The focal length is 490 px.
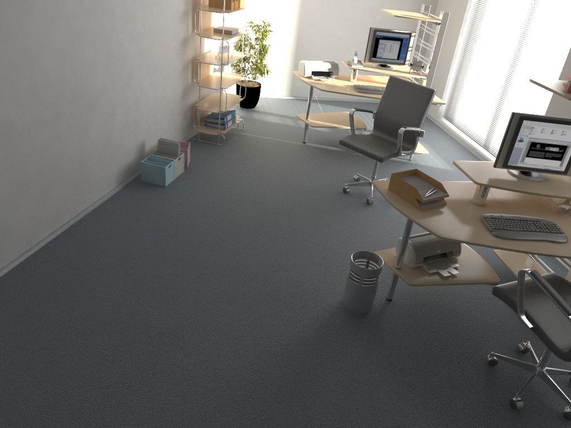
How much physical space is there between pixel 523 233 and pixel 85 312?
2.65 m

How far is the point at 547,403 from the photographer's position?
277cm

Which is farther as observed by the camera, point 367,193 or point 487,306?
point 367,193

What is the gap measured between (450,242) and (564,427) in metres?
1.25

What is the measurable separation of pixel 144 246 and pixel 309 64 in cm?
292

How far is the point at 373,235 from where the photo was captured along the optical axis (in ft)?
13.6

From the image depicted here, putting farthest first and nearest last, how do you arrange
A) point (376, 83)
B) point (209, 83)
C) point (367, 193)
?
point (376, 83) > point (209, 83) > point (367, 193)

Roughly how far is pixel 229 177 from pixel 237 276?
1558 millimetres

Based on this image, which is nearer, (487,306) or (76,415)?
(76,415)

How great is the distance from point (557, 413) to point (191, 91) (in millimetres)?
4368

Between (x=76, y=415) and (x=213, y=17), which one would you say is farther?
(x=213, y=17)

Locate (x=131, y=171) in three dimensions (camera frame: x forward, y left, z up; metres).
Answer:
(4.53, 1.41, 0.39)

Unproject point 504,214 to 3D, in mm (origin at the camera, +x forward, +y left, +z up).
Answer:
(3068, -1362, -5)

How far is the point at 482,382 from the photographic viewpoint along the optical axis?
286cm

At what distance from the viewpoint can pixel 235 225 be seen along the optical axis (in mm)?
4048

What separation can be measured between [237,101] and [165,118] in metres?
1.01

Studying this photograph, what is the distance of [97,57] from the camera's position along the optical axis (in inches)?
145

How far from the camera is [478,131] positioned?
6072 millimetres

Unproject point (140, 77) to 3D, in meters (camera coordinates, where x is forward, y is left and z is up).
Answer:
(4.31, 1.26, 1.19)

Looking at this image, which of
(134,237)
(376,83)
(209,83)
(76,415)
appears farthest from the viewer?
(376,83)

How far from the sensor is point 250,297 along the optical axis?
3.29 m

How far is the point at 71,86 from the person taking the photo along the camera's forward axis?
348 centimetres

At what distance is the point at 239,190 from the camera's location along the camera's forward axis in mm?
4577
